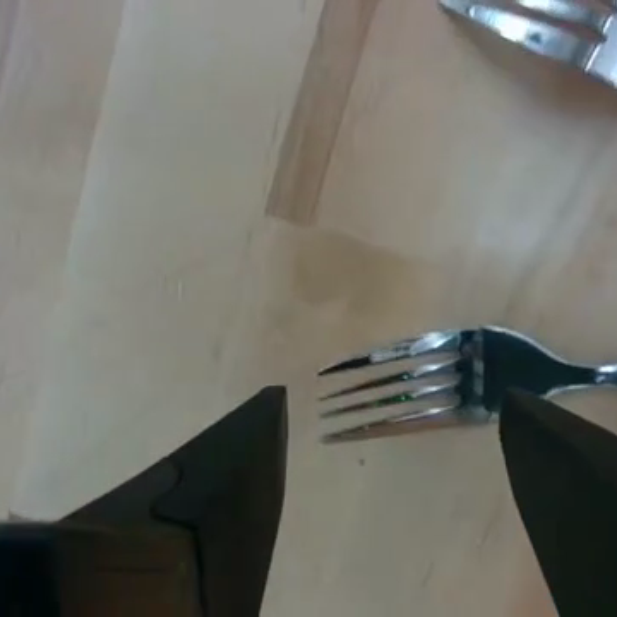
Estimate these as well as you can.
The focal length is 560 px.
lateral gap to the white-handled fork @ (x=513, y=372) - 0.029 m to the right
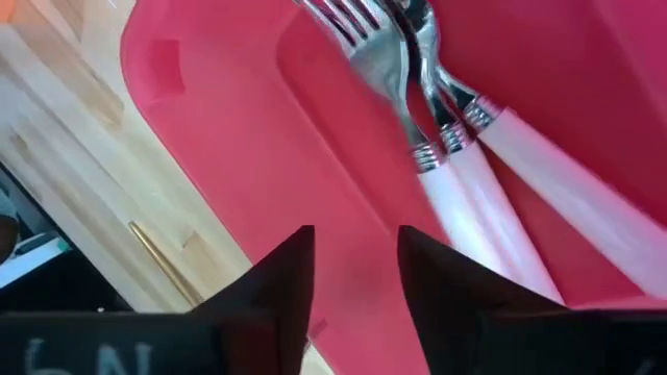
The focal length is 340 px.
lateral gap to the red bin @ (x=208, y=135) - 0.056 m to the left
